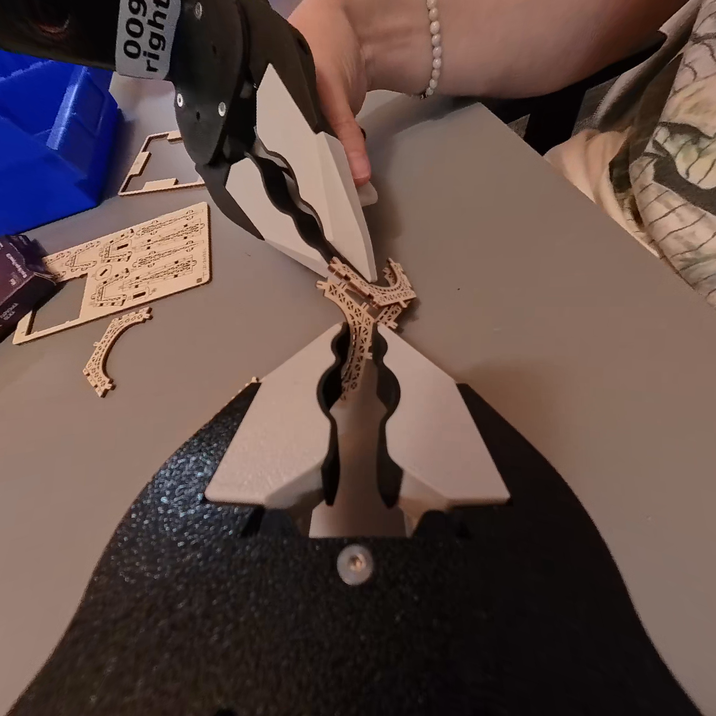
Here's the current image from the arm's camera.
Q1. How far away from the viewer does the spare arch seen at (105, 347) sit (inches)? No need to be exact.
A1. 8 in

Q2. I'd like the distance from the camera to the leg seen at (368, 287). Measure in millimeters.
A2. 143 mm

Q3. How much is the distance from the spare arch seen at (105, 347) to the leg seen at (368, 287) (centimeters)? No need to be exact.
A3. 20 cm

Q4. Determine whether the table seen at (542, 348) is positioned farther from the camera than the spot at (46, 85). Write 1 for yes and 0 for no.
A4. 0

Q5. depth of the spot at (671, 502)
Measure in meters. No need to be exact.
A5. 0.12 m

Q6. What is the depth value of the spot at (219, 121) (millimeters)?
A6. 153 mm

